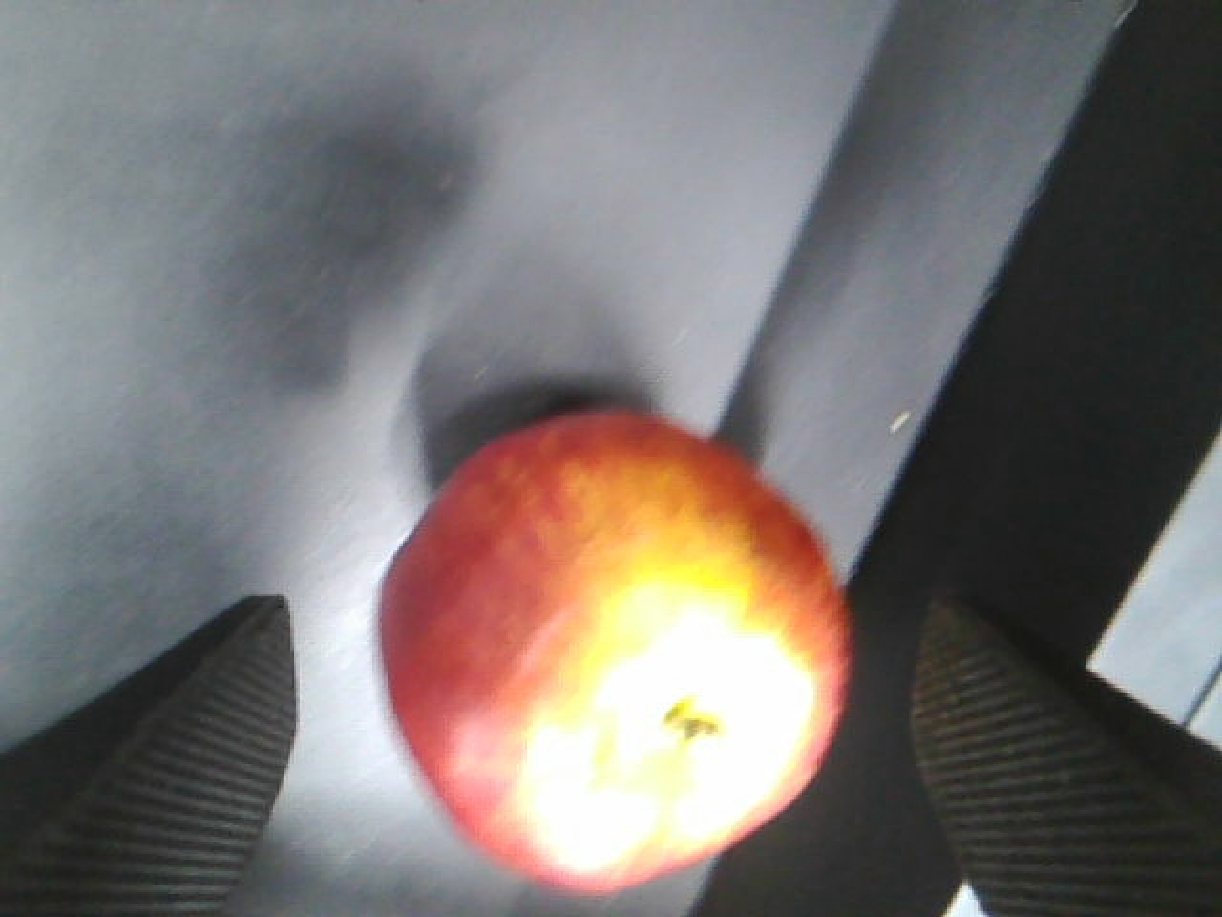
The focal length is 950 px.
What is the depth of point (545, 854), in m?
0.145
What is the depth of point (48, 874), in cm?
6.7
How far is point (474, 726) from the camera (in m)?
0.141
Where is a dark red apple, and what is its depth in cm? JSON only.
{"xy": [617, 648], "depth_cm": 13.9}
